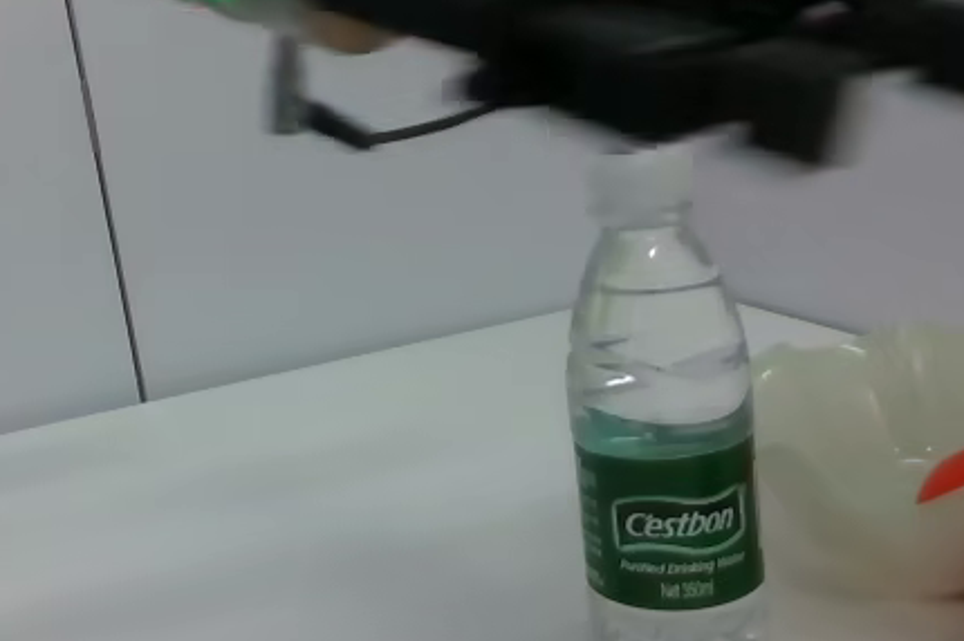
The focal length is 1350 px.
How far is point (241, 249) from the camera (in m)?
0.909
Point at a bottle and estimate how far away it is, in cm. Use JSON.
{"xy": [660, 368], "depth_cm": 43.9}
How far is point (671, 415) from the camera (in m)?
0.439
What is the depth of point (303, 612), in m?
0.557
